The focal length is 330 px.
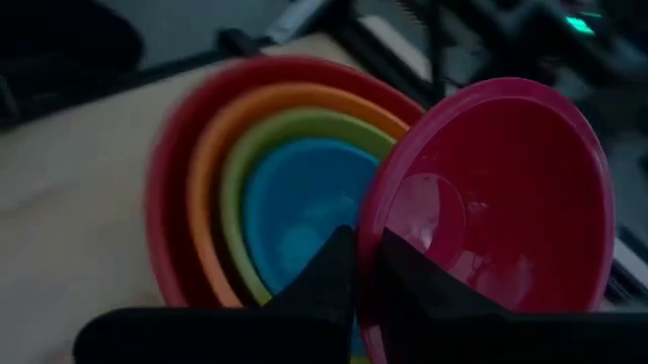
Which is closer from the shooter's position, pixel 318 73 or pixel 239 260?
pixel 239 260

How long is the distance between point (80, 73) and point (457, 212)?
31.4cm

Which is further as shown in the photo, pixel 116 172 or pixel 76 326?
pixel 116 172

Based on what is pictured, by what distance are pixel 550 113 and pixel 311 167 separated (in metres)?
0.134

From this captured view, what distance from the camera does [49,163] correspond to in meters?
0.233

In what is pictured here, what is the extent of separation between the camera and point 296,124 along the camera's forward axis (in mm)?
224

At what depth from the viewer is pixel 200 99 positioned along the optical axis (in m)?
0.191

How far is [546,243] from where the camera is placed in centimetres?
14.0

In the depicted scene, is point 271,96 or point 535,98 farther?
point 271,96

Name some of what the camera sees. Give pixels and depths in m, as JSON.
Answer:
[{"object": "blue bowl", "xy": [294, 212], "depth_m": 0.205}]

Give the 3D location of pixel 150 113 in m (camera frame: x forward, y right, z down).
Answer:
(0.293, -0.154, -0.061)

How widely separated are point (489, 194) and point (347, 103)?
0.438 feet

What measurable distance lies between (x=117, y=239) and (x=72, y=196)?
45 millimetres

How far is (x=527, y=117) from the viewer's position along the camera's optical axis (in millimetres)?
121

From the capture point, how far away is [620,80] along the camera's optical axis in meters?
0.372

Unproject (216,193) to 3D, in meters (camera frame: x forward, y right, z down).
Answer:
(0.180, -0.059, 0.006)

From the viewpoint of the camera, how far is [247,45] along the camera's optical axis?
0.394 m

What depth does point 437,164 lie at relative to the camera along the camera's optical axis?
13.6 centimetres
